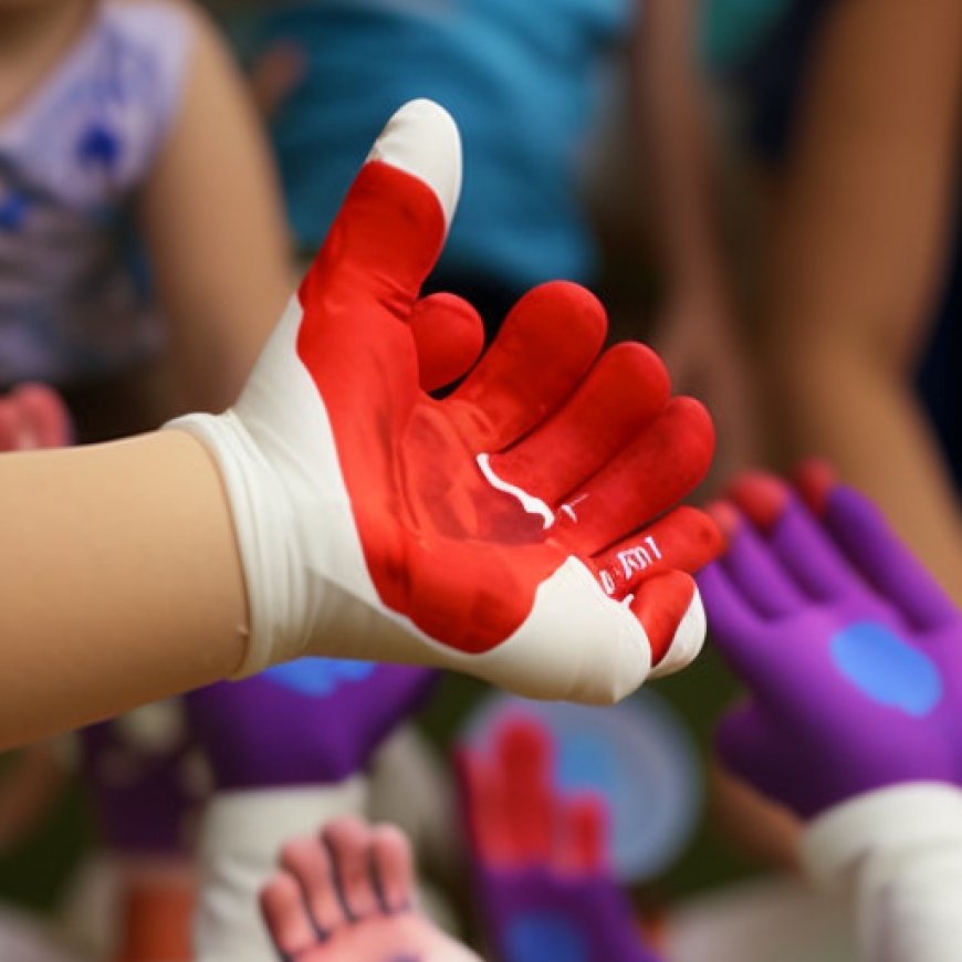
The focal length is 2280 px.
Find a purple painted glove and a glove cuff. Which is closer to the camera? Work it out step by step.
Purple painted glove: pixel (304, 720), depth ≈ 67.2 cm
Glove cuff: pixel (255, 536), depth ≈ 54.1 cm
Compare the depths: 54.1 < 67.2
Closer to the camera: glove cuff
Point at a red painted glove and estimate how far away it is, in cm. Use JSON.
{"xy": [464, 472], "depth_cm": 56.7}
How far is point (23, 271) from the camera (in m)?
0.811
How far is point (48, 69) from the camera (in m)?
0.771
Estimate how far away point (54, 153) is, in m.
0.779
